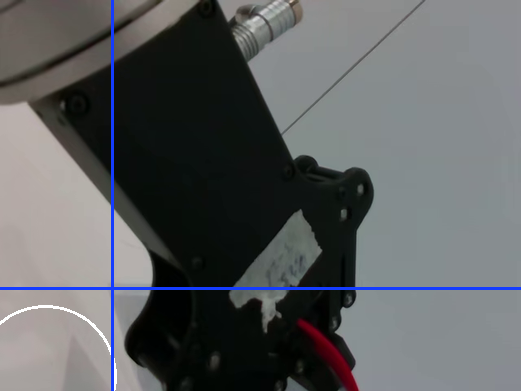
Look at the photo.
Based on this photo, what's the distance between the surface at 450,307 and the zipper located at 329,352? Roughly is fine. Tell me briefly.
About 22cm, straight-line.

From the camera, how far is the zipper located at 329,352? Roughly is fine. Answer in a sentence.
It's roughly 17cm from the lens.

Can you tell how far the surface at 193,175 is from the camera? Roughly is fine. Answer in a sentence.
Its depth is about 12cm.

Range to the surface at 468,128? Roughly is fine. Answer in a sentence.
The camera is 38cm from the surface at 468,128.

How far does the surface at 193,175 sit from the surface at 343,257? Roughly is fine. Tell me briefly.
Approximately 7cm.

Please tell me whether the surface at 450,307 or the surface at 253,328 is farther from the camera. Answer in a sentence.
The surface at 450,307 is farther.

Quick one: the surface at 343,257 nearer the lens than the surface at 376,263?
Yep

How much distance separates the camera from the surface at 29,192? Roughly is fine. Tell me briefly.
Approximately 40cm.

